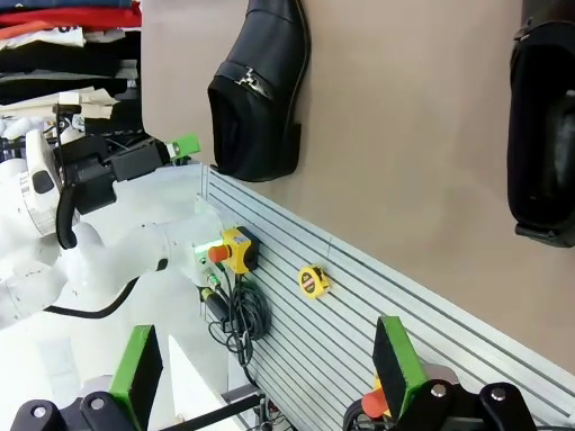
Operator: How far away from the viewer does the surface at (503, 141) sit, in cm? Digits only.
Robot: 29.7
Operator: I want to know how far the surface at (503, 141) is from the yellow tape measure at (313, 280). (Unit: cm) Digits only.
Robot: 49.3
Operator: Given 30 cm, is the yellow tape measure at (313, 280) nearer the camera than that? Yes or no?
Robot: No.
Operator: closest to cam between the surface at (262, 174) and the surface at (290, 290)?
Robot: surface at (262, 174)
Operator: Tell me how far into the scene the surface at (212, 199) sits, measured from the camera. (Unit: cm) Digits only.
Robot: 106.6
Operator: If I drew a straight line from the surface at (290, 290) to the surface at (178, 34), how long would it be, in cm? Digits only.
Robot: 57.6
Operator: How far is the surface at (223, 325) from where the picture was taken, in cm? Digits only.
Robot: 105.7
